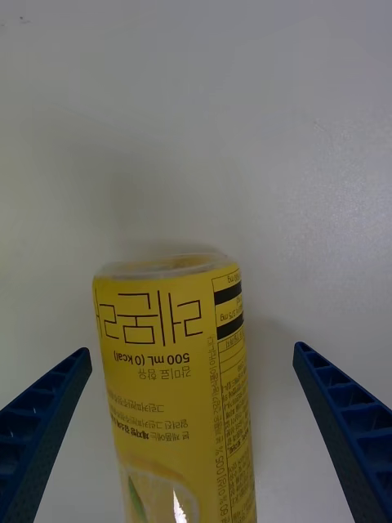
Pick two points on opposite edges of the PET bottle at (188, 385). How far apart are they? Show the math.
Physical size ≈ 5.9 cm
Edges: (107, 391), (248, 381)
Size in the image = √((248 - 107)² + (391 - 381)²) = 141 px
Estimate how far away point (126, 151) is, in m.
0.168
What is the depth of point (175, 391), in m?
0.116
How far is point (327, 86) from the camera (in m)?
0.148
